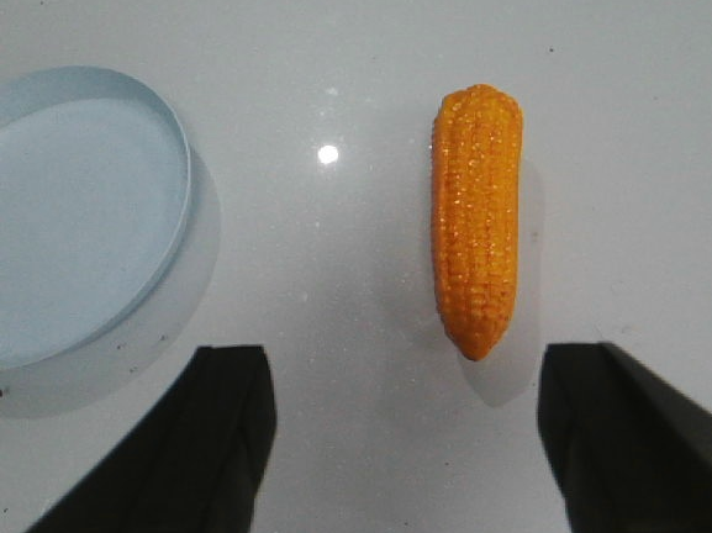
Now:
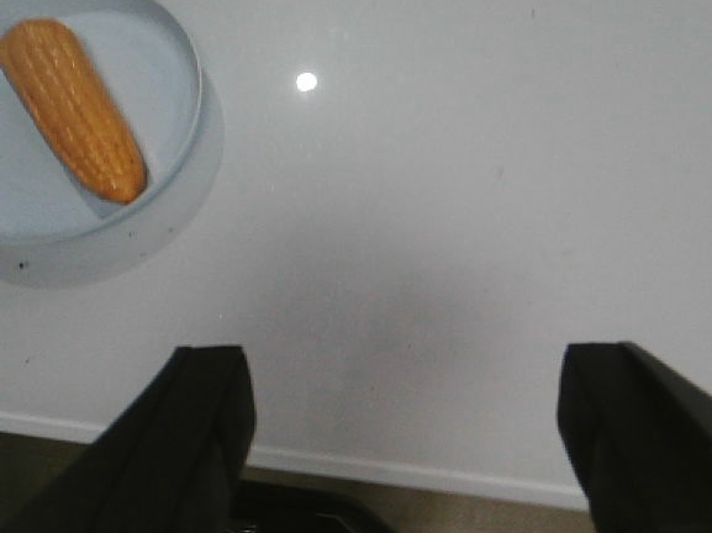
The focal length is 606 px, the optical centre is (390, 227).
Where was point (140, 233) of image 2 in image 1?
[129, 345]
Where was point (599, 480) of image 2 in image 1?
on the gripper
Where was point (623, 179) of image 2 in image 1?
[688, 233]
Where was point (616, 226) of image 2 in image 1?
[687, 291]
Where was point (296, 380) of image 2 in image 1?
[316, 515]
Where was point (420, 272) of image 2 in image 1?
[454, 366]
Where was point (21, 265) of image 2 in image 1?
[1, 393]
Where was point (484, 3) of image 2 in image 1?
[499, 49]
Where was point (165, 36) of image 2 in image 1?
[154, 120]
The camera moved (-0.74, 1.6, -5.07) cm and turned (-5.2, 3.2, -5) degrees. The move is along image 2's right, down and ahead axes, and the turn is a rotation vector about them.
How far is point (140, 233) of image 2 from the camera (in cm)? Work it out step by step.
In image 1: (129, 345)
Lens distortion: small
Without the rotation = (129, 345) rotated by (5.2, -3.2, 5) degrees = (84, 266)
Shift in x = 84 − 140 = -56 px
Pixels from centre = 84 − 390 = -306 px
Depth = (focal length × move right − pixels from centre × move ahead) ÷ shift = (606 × (-0.74) − (-306) × (-5.07)) ÷ (-56) = (-448.44 − 1551.42) ÷ (-56) = -1999.86 ÷ (-56) = 35.7 cm
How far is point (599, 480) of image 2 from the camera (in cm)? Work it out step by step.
In image 1: it moves with the camera, so can't triangulate
Depth by eye ≈ 8.9 cm
